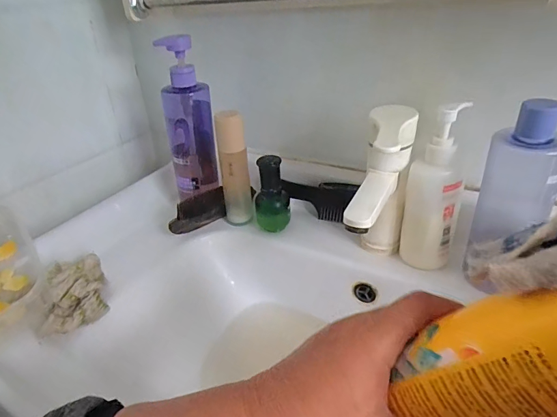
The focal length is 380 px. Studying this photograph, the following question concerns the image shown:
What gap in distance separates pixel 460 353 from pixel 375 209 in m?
0.211

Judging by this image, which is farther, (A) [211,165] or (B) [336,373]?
(A) [211,165]

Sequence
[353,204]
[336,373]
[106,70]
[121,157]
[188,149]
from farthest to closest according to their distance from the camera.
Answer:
[121,157] → [106,70] → [188,149] → [353,204] → [336,373]

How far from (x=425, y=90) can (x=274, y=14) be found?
23.4 cm

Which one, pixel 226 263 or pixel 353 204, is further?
pixel 226 263

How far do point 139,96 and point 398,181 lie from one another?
503mm

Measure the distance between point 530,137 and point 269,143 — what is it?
34.6 cm

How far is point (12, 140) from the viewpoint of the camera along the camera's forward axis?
1.591 feet

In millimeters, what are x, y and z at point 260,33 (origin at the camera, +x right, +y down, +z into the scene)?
(-28, -256, 562)

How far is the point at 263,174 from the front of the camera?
1.722ft

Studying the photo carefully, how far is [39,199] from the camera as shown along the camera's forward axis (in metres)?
0.576

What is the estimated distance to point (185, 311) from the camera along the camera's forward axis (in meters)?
0.524

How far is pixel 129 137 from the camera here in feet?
2.300

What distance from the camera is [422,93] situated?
1.564ft

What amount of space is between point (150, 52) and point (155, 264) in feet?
1.348

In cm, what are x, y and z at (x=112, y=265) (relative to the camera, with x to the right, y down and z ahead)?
(-22.2, 7.6, 49.4)

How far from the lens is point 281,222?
1.814ft

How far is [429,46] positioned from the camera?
1.503 feet

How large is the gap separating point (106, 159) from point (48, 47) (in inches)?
8.04

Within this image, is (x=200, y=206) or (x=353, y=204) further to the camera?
(x=200, y=206)

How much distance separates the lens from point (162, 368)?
0.477 meters

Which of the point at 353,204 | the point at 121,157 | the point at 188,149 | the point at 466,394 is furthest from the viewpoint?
the point at 121,157

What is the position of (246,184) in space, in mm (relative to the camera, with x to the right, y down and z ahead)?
(-48, -35, 565)
